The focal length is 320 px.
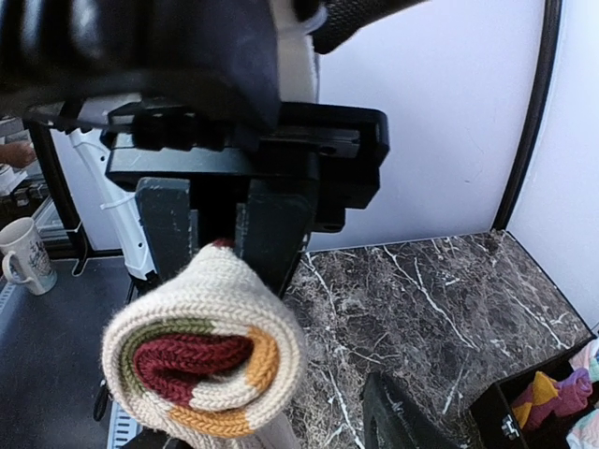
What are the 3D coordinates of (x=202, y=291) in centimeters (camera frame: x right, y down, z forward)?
(-1.7, 1.3, 5.9)

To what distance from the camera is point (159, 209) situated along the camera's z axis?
9.6cm

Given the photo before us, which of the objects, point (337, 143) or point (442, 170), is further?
point (442, 170)

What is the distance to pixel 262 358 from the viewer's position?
5.8 centimetres

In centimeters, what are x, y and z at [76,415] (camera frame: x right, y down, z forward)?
(-30.4, 27.0, 32.8)

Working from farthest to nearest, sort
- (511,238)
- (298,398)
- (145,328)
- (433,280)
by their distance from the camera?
(511,238) > (433,280) > (298,398) > (145,328)

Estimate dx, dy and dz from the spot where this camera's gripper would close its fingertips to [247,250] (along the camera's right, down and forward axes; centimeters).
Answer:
(-1.3, -4.4, 0.1)

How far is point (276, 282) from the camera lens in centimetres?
10.2

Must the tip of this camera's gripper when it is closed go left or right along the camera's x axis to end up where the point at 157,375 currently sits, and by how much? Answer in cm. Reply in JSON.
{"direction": "left", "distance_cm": 2.7}

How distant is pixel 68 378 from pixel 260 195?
1.655 feet

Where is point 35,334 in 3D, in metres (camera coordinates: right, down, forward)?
(-0.462, 0.198, 0.429)

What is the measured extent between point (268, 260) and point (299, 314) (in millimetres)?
430

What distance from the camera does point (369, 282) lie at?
1.855ft

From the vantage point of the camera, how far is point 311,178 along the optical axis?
0.290 feet

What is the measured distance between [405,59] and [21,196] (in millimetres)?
1180

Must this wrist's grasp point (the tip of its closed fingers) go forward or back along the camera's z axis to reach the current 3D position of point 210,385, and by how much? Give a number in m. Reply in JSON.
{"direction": "back", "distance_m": 0.036}

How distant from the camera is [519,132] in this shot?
0.594m

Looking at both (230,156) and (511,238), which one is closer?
(230,156)

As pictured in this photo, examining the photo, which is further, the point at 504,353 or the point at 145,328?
the point at 504,353

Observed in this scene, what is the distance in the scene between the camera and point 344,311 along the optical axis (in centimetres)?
51.3

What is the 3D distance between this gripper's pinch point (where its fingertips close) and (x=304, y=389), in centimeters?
34.8

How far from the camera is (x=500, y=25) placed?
1.499ft

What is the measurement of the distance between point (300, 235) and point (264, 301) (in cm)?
3.6

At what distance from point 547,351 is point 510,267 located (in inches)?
8.69

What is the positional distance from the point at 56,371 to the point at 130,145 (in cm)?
50.0

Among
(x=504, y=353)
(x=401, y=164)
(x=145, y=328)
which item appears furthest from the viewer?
(x=401, y=164)

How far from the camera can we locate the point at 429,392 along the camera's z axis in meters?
0.380
